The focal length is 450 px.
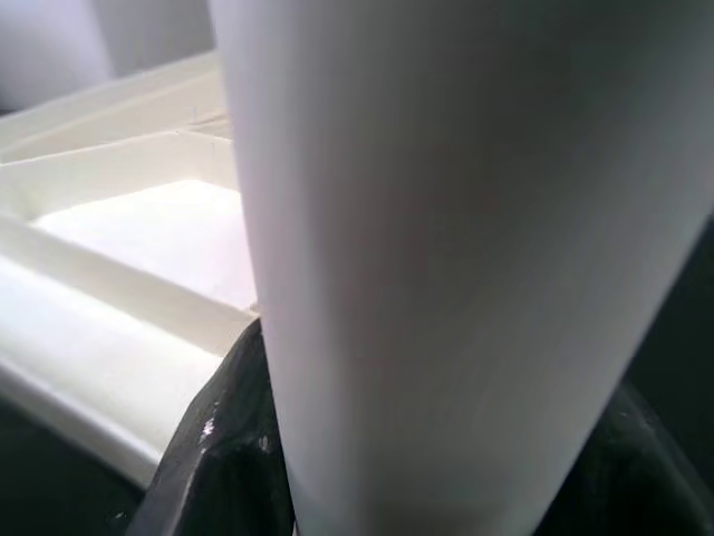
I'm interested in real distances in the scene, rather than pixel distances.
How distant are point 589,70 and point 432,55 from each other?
14mm

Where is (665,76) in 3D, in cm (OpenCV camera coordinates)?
(2.9, -1.7, 4.2)

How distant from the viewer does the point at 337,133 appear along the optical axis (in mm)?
47

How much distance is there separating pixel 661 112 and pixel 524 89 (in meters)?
0.014

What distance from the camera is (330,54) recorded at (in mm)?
44

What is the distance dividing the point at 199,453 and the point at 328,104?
0.147ft

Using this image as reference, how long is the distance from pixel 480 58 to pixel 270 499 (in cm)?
5.8

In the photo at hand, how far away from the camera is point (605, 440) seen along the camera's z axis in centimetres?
5.8

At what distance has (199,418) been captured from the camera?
6.0 cm

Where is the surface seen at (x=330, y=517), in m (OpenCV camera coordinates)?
(-0.004, 0.034, 0.061)

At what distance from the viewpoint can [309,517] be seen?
63 mm

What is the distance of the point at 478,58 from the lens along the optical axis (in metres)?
0.041

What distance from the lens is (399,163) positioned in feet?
0.152

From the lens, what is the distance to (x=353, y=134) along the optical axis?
47 millimetres

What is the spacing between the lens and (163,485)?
0.056 metres

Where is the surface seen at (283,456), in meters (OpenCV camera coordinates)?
(-0.010, 0.026, 0.061)

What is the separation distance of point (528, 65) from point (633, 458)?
4.9cm
